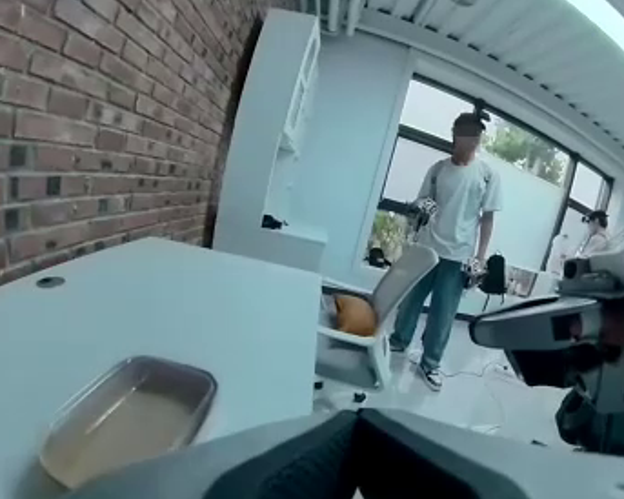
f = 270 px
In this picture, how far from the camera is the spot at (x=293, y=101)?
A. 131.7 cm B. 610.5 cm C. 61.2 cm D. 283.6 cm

A

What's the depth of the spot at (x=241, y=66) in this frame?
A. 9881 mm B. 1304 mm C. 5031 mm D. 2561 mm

B

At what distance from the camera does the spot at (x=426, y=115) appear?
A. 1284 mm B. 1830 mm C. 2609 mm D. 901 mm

C

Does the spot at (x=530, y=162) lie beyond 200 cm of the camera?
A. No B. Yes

B

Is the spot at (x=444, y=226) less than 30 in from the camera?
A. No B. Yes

A

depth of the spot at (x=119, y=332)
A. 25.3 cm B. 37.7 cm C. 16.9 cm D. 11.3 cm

B

